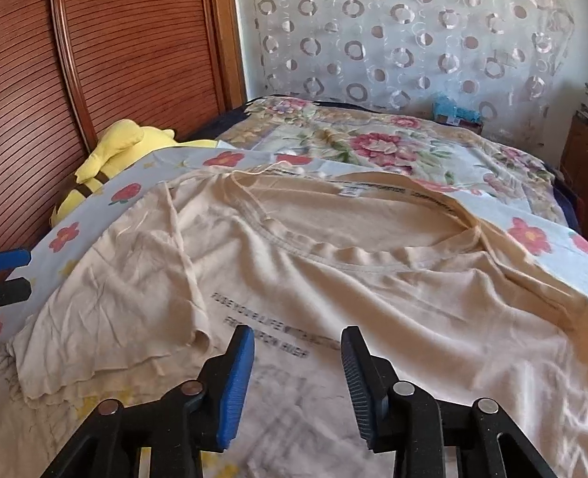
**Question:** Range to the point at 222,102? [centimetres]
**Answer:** 123 centimetres.

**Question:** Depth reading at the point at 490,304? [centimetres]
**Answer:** 16 centimetres.

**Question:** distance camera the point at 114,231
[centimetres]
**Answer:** 25 centimetres.

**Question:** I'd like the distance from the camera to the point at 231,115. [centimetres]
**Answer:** 115 centimetres.

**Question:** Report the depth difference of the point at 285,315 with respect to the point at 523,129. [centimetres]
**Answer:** -115 centimetres.

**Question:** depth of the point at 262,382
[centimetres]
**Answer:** 14 centimetres.

